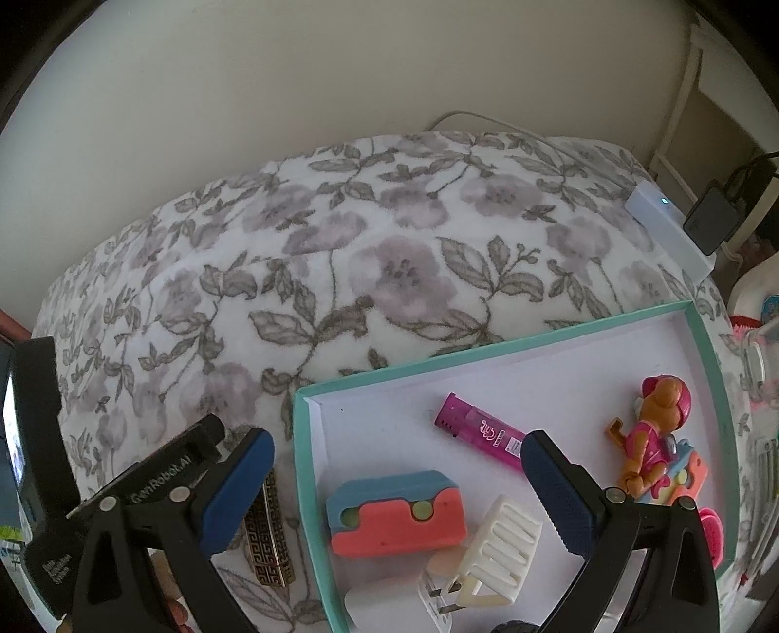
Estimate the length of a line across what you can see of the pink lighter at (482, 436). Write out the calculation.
Actual size ~ 2.0 cm
Opposite edges: (475, 449), (494, 417)
Size in pixels = sqrt((494 - 475)**2 + (449 - 417)**2) = 37 px
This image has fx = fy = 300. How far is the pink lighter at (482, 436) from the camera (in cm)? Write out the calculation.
Depth = focal length * actual size / size in pixels = 300 * 2.0 / 37 = 16.2 cm
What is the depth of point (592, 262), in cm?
19.8
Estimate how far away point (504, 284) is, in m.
0.199
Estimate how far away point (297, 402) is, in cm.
15.2
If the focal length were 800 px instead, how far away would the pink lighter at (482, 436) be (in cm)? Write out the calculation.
Depth = focal length * actual size / size in pixels = 800 * 2.0 / 37 = 43.2 cm
